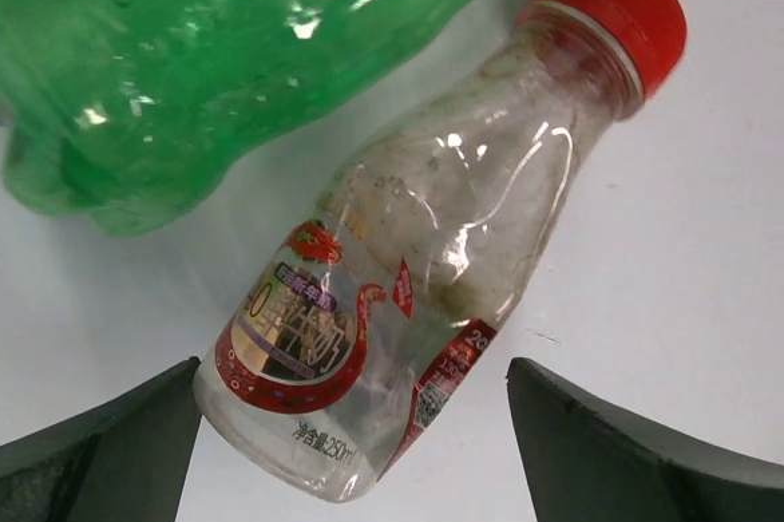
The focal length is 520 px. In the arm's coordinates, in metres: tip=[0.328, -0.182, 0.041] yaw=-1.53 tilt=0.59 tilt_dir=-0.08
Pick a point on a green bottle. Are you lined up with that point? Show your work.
Green bottle: at (137, 89)
Going straight down, the gripper lands at: (353, 372)
Error right in the picture ≈ -0.045 m
Error up in the picture ≈ 0.073 m
Picture right, in the arm's axes = (cos(yaw), sin(yaw)) = (cos(-1.53), sin(-1.53)) = (0.041, -0.999)
Picture up, in the arm's axes = (-sin(yaw), cos(yaw)) = (0.999, 0.041)
Move = error right × picture right + error up × picture up = -0.045 × (0.041, -0.999) + 0.073 × (0.999, 0.041) = (0.071, 0.048) m
New position = tip + move = (0.328, -0.182) + (0.071, 0.048) = (0.399, -0.134) m
Length of the move = √(0.071² + 0.048²) = 0.086 m
Lined up (within 0.02 m)? 0.086 ≥ 0.02, so no
